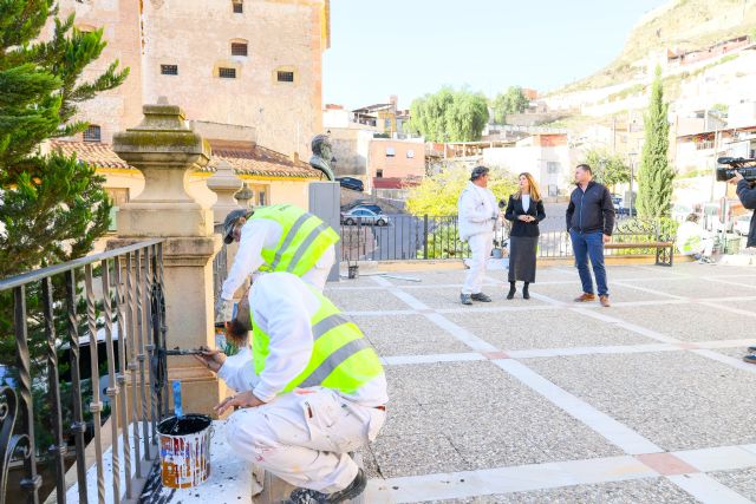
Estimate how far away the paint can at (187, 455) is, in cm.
231.6
